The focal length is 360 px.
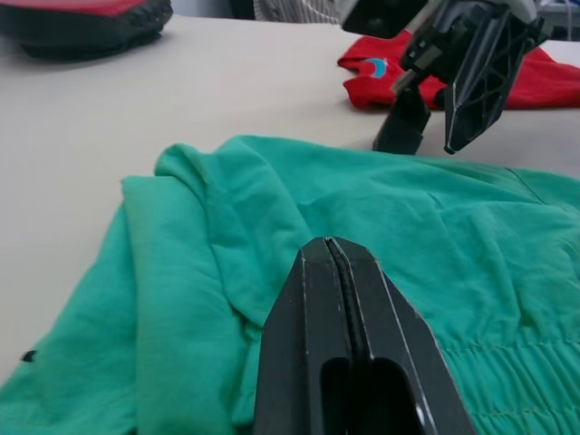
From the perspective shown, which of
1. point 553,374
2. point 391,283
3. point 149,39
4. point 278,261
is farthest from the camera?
point 149,39

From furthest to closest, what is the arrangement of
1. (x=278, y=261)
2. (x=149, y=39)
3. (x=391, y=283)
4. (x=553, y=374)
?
(x=149, y=39) > (x=278, y=261) > (x=553, y=374) > (x=391, y=283)

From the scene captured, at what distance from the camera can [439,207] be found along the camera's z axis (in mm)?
171

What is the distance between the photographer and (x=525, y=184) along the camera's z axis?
194 mm

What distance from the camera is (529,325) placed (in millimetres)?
116

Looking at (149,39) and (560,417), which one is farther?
(149,39)

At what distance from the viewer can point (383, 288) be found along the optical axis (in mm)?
70

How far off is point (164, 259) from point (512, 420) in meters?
0.12

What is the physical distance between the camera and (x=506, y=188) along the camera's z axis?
188 mm

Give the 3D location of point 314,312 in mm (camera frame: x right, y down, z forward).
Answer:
(5, 17, 63)

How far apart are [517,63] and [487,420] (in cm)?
17.5

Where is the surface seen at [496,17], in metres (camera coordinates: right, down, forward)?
(0.101, -0.096, 0.170)

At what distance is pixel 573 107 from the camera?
31.6 centimetres

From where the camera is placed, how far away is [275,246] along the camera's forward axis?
14.6 centimetres

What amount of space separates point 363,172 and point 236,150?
0.221 feet

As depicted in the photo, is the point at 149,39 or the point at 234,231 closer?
the point at 234,231

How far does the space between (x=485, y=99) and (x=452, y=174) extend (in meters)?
0.05

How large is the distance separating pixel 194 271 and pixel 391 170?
4.42 inches

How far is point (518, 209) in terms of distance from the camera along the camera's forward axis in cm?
16.6

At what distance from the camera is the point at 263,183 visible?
166 millimetres

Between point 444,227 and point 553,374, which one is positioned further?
point 444,227

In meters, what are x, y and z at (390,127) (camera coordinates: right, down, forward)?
(0.069, -0.060, 0.240)

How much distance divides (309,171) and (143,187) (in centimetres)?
8.2
